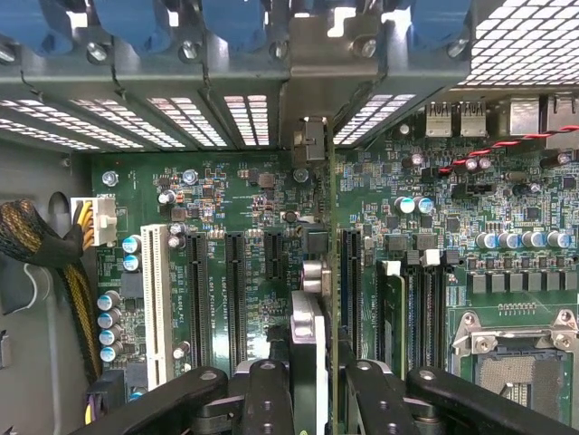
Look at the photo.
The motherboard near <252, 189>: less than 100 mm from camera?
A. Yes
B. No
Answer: B
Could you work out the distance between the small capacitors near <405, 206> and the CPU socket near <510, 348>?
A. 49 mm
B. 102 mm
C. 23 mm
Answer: B
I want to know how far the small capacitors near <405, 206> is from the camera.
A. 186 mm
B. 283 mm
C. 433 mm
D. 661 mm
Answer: A
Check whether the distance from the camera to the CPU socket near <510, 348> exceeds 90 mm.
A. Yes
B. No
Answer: A
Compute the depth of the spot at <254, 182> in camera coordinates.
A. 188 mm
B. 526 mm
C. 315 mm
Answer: A
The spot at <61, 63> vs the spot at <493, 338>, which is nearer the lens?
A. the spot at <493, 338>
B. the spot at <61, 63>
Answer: B
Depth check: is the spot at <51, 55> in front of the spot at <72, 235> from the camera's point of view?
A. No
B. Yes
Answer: B
